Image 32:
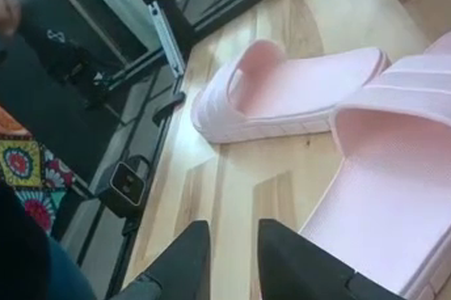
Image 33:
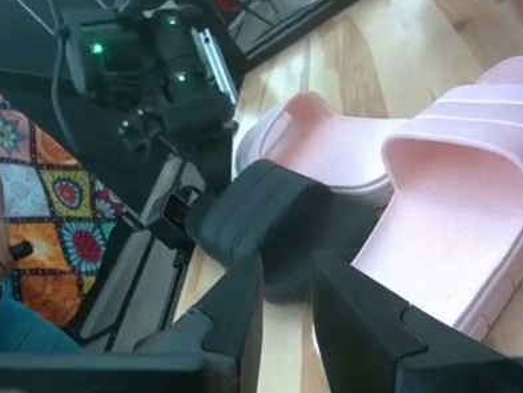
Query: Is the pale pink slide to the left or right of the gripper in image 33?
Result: right
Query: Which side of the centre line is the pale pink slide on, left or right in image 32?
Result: right
